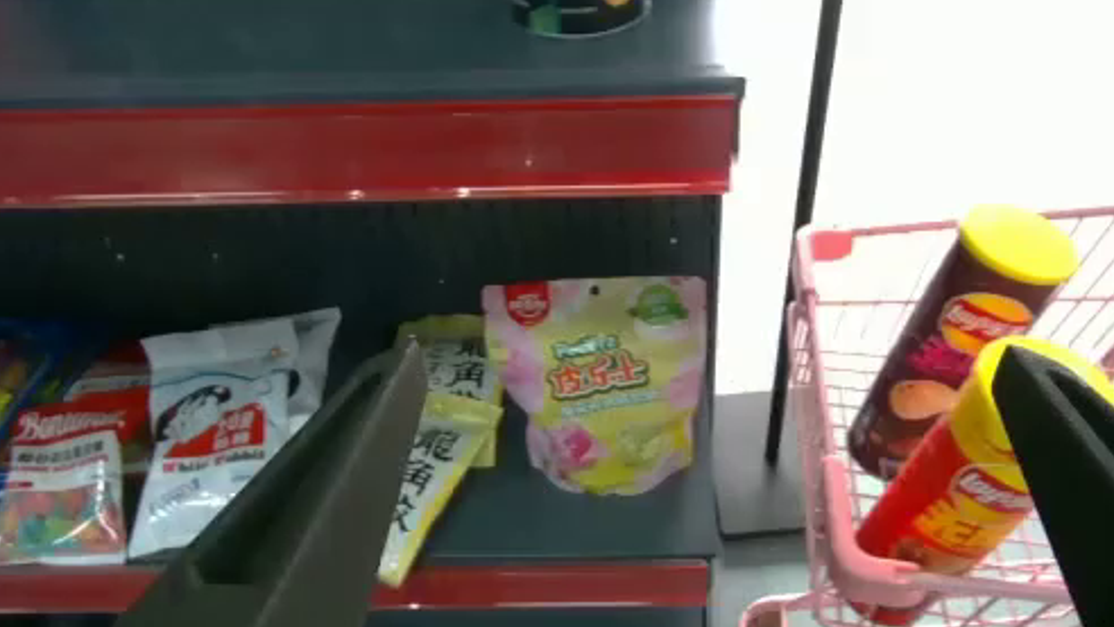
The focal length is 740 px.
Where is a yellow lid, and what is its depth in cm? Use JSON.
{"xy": [1010, 238], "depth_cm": 42.1}
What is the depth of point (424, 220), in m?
0.722
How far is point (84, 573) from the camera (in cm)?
64.3
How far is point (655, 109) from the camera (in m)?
0.310
